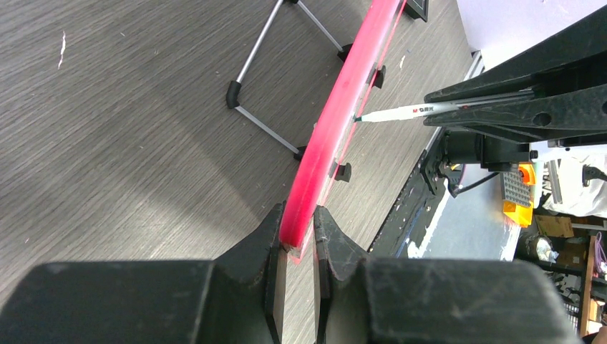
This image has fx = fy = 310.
From where the picture was taken, the surface at 520,247 is about 287.6 centimetres away.
Measured from the camera, the surface at 426,242 is 55.3 centimetres away.
Between the surface at 264,145 and the surface at 214,269, the object deeper in the scene is the surface at 264,145.
The camera sees the surface at 276,113 at a depth of 32.8 centimetres.
The camera's distance to the surface at 311,183 comes out to 11.3 centimetres.
